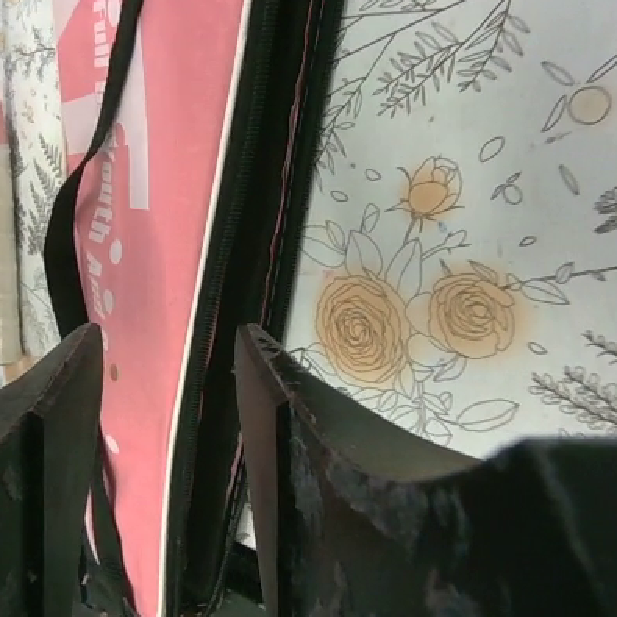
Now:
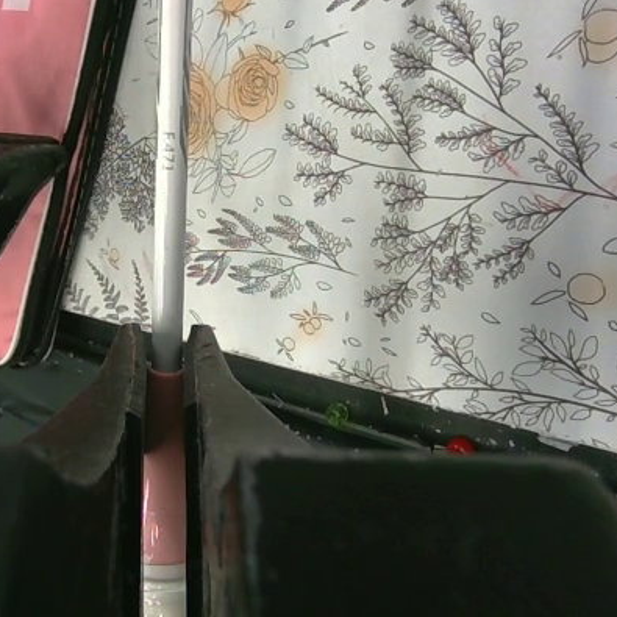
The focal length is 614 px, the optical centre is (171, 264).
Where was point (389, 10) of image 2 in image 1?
out of view
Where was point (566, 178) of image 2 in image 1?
out of view
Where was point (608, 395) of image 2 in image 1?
out of view
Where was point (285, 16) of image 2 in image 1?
[518, 230]
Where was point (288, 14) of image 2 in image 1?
[523, 228]
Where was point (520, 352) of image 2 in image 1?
out of view
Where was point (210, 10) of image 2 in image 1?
[389, 207]
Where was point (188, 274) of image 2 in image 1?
hidden
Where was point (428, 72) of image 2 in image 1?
out of view
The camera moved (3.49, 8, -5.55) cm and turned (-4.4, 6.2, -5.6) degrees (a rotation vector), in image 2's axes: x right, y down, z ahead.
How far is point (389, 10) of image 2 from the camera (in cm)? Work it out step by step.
In image 1: out of view, so can't triangulate
Depth ≈ 20.0 cm
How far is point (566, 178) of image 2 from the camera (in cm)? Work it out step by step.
In image 1: out of view, so can't triangulate
Depth ≈ 16.8 cm
